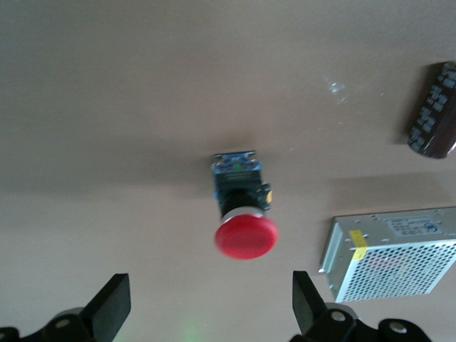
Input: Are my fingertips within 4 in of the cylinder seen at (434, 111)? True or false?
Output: False.
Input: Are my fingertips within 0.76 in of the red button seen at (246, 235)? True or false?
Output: False.
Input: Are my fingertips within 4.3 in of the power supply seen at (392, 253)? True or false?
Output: False.
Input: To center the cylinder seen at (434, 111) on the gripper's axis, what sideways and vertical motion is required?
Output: Right by 5.9 in, up by 4.0 in.
